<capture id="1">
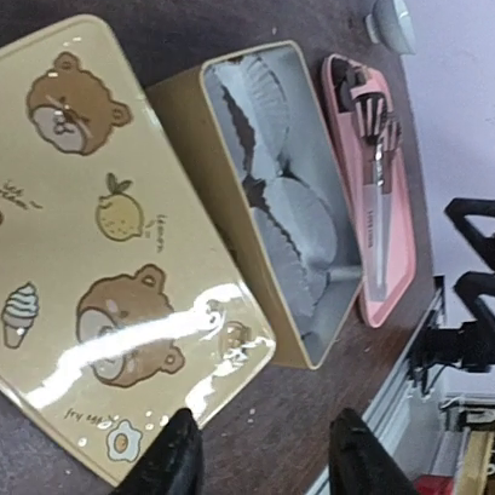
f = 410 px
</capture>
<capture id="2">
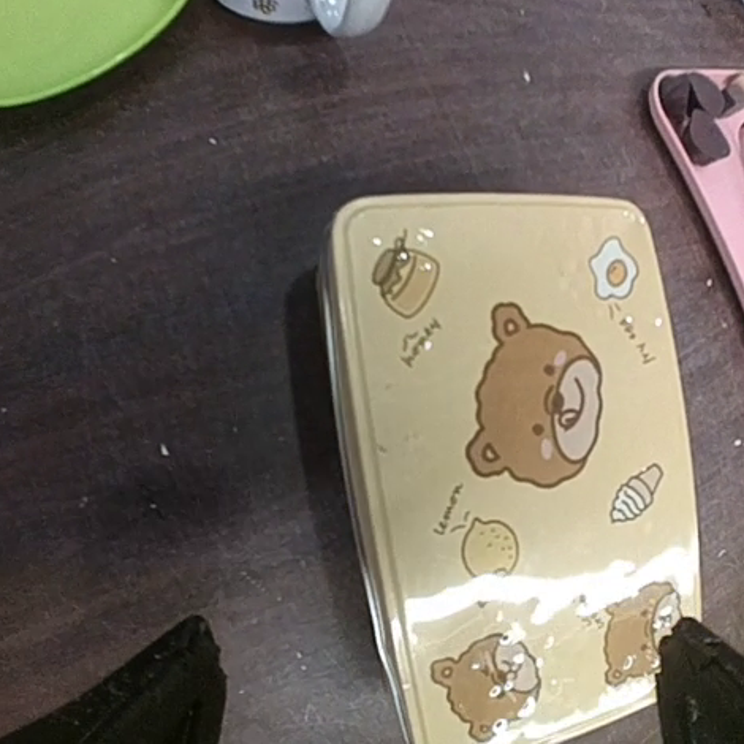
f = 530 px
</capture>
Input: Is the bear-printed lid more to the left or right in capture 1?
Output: left
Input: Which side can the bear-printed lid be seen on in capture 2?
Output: right
